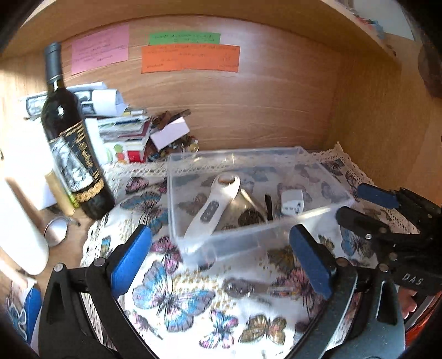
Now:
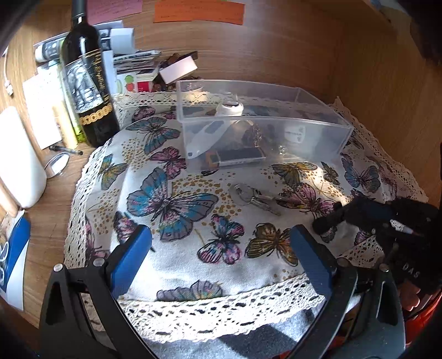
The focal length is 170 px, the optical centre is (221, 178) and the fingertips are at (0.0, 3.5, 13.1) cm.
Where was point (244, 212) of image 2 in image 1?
[238, 306]
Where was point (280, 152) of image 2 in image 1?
[276, 235]
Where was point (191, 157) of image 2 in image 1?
[187, 253]
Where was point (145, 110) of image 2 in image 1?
[138, 181]
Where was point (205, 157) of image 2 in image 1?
[201, 250]
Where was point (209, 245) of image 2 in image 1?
[208, 335]
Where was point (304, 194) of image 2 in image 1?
[297, 278]
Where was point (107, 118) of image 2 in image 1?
[100, 193]
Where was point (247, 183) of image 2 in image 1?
[242, 277]
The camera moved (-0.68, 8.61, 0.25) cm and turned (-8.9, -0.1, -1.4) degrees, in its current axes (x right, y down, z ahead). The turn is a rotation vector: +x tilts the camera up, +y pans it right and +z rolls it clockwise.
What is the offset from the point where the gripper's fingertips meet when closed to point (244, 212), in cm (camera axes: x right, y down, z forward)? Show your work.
In image 1: (238, 306)
Lens distortion: too large to triangulate
Depth by eye ≈ 17.0 cm
Right of the camera = (x − centre x) × depth ÷ focal length = (244 − 221) × 17.0 ÷ 170 = 2.3 cm
Down from the camera = (y − centre y) × depth ÷ focal length = (212 − 178) × 17.0 ÷ 170 = 3.4 cm
From the fingertips = (right, down, depth) − fingertips = (2.3, 3.4, 17.0) − (0.0, 3.5, 13.1) = (2.3, -0.1, 3.9) cm
Between the fingers? no
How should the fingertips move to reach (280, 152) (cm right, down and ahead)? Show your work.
In image 1: (276, 235)
Lens distortion: too large to triangulate
Depth by eye ≈ 21.2 cm
Right of the camera ≈ 7.7 cm
Down from the camera ≈ -3.5 cm
From the fingertips = (right, down, depth) − fingertips = (7.7, -3.5, 21.2) − (0.0, 3.5, 13.1) = (7.7, -7.0, 8.1) cm
Between the fingers? no
